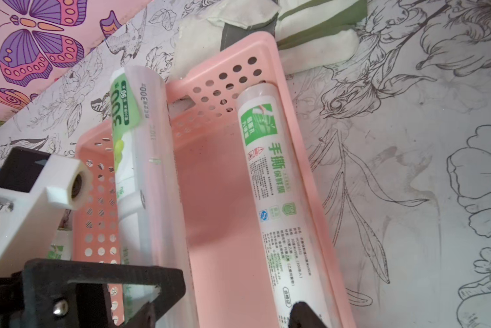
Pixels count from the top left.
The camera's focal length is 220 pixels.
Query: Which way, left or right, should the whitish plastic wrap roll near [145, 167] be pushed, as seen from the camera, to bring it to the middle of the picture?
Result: right
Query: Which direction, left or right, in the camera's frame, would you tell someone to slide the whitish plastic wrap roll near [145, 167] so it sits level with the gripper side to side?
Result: right
